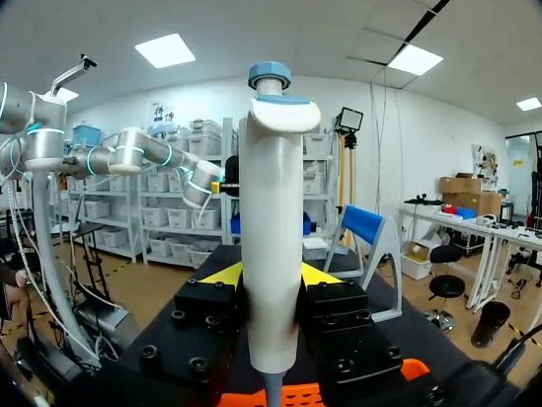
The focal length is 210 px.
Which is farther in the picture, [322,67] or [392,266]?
[322,67]

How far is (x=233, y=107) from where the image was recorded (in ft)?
8.65

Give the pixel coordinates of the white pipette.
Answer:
(271, 233)

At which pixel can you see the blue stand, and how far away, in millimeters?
(362, 225), 504 millimeters

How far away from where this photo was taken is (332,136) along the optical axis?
7.086 feet

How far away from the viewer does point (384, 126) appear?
2608mm

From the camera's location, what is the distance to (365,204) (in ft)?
8.88

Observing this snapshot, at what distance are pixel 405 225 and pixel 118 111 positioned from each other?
5100 millimetres

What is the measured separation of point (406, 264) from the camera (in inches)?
79.49

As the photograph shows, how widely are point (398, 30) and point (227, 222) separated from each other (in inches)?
110.11

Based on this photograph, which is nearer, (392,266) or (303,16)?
(392,266)

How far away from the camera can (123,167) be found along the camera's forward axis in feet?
2.04

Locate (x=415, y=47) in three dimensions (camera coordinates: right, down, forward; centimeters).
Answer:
(161.6, -168.9, 139.3)

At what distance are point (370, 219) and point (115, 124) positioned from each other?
3.94m

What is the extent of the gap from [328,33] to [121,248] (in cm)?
379.4

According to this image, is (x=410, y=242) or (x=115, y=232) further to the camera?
(x=115, y=232)

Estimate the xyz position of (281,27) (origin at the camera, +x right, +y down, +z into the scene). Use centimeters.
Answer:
(10.4, -172.8, 150.9)

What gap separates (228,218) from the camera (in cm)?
225.5

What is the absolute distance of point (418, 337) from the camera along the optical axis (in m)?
0.31
